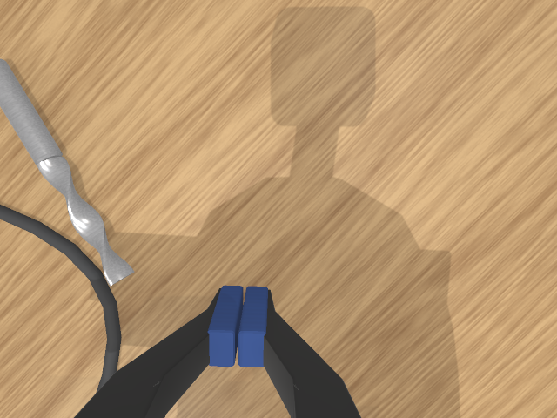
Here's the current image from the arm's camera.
Would you say the spot at 553,84 sits under 0.2 m away from the camera? Write 1 for yes and 0 for no.
1

How far off is the spot at 18,64 from the spot at 410,219?
Roughly 0.175 m.

the depth at the spot at 18,64?
Maybe 0.155 m.

In this picture, how far from the camera is the spot at 372,180?
Close to 0.148 m.

